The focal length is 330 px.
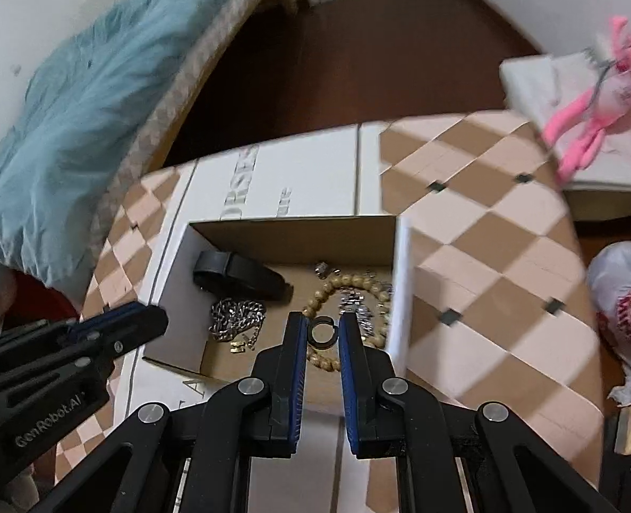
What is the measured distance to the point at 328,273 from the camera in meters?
0.270

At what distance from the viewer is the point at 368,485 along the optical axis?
0.608ft

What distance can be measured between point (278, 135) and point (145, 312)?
41.66 inches

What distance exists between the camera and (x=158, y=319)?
0.161 metres

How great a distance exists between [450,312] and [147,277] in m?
0.321

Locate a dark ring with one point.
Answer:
(323, 333)

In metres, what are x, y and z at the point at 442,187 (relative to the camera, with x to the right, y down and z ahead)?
(0.114, -0.061, 0.274)

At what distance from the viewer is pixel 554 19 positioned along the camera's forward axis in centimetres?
60.8

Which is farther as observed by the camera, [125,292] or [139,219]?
[139,219]

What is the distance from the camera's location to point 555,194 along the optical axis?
229 mm

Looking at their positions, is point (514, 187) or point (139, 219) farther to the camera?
point (139, 219)

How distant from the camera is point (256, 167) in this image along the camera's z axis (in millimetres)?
370

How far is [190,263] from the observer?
0.854 feet

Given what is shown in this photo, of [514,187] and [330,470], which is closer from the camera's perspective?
[330,470]

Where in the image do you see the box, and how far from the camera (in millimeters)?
(292,231), 236 millimeters

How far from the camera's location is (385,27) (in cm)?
129.1

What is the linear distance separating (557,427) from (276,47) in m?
1.889

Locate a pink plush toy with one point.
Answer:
[611,101]

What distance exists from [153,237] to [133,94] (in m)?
0.365

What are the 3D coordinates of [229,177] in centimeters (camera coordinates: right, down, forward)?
(-10.4, -9.4, 37.7)
